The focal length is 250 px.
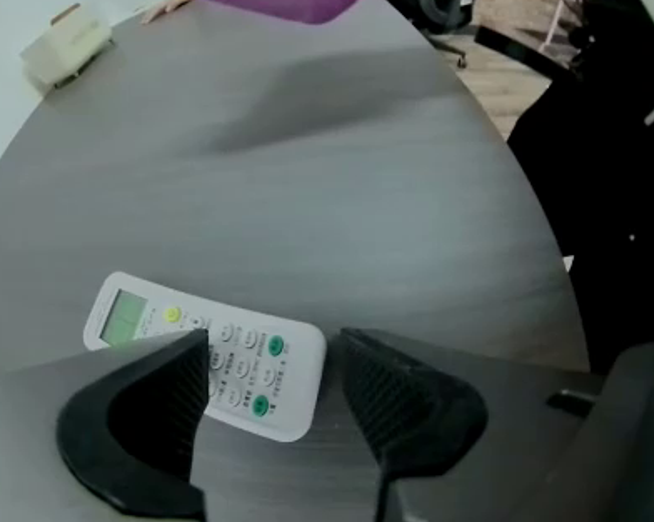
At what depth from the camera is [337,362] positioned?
0.392 feet

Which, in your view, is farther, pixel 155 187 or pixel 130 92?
pixel 130 92

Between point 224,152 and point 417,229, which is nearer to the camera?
point 417,229

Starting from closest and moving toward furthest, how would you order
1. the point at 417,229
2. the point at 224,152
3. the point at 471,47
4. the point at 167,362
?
the point at 167,362 → the point at 417,229 → the point at 224,152 → the point at 471,47

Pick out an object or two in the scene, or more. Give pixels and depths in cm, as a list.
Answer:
- remote [246,356]: 10.2 cm

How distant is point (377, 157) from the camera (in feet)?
0.51

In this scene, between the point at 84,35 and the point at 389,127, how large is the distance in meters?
0.68

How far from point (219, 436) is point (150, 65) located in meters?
0.44

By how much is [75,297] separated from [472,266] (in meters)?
0.26

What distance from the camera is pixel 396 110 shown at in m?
0.17

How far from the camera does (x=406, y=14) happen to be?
2.635ft

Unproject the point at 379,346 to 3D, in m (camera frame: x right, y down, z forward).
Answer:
(0.018, 0.029, 0.086)

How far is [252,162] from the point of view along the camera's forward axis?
16.0cm

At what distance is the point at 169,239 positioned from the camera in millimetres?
143

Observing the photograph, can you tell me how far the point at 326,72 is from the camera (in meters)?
0.19

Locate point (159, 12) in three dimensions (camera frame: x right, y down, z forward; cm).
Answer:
(-40.6, -63.0, 35.3)

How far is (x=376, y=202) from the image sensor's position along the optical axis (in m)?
0.15

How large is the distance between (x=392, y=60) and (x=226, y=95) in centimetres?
16.5
